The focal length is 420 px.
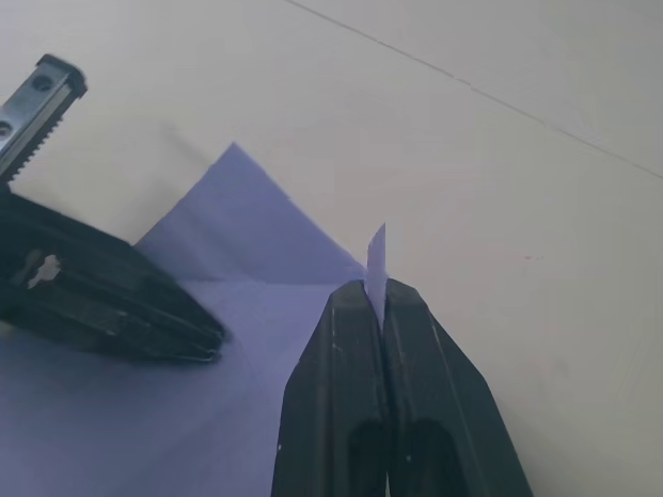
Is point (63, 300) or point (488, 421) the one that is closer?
point (488, 421)

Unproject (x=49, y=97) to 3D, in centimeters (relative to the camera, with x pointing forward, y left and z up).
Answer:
(13.3, 9.0, 4.9)

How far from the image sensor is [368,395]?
2.41 inches

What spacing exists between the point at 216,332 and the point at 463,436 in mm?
90

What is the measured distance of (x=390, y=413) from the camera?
61 millimetres

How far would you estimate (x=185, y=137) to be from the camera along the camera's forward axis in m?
0.181

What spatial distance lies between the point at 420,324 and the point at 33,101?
0.451ft

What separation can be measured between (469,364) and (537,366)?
61mm

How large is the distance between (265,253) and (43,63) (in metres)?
0.096

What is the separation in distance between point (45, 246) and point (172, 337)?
0.145 ft

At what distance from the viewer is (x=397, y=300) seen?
0.080m

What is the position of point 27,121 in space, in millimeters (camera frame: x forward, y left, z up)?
(129, 95, 40)

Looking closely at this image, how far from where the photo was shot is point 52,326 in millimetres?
113

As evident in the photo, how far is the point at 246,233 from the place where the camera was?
0.459 feet

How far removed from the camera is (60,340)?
11.5 cm

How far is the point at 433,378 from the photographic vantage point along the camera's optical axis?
0.205 ft

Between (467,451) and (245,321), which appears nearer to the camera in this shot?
(467,451)

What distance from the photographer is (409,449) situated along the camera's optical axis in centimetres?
5.9

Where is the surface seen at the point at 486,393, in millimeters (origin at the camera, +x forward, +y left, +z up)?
(64, -24, -22)

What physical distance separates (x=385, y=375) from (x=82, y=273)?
94 mm

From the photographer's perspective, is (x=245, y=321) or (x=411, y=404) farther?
(x=245, y=321)

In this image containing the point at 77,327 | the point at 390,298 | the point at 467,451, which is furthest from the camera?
the point at 77,327

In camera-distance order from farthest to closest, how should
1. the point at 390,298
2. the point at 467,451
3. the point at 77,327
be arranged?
1. the point at 77,327
2. the point at 390,298
3. the point at 467,451
